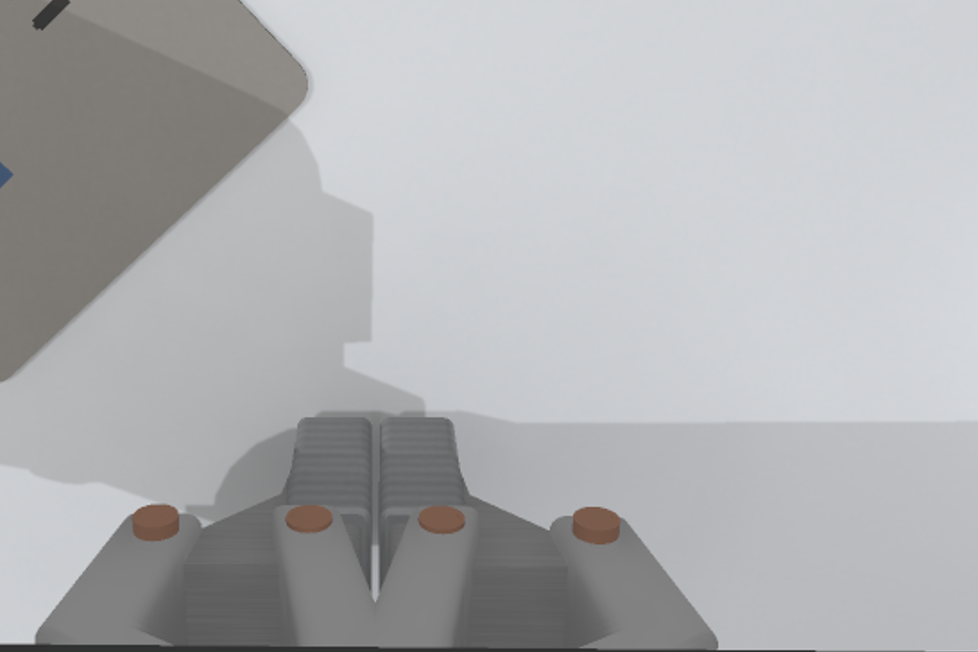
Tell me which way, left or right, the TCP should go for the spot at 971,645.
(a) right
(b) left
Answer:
(a)
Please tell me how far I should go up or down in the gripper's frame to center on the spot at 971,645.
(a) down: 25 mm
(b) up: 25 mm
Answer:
(a)
